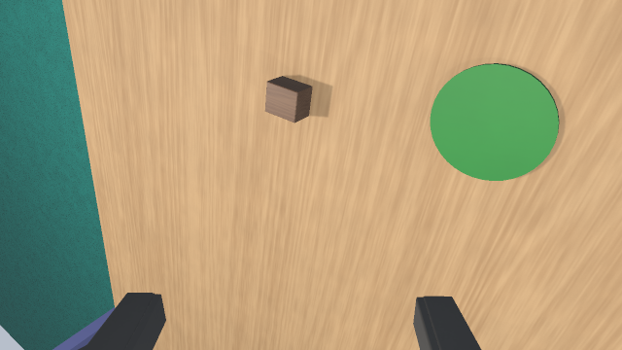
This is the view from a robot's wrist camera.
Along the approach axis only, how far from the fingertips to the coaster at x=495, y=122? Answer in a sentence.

The fingertips would come level with the coaster at x=495, y=122 after a forward move of 25.3cm.

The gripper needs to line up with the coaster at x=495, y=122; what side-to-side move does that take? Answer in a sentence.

The left-right offset of the coaster at x=495, y=122 with respect to the end effector is 15.7cm right.

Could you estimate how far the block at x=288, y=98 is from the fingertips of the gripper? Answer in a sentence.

The separation between the fingertips and the block at x=288, y=98 measures 34.0cm.

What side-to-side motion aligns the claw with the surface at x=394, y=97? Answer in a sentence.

Measured left/right from the fingertips, the surface at x=394, y=97 sits 7.8cm right.

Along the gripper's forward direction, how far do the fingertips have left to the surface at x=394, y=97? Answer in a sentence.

The remaining forward travel before the fingers are even with the surface at x=394, y=97 is 30.6cm.

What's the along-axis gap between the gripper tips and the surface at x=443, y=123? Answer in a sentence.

In the gripper's forward direction, the gap from the tips to the surface at x=443, y=123 measures 27.6cm.

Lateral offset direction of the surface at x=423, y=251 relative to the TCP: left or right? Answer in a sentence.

Aligning the TCP with the surface at x=423, y=251 requires a shift to the right.

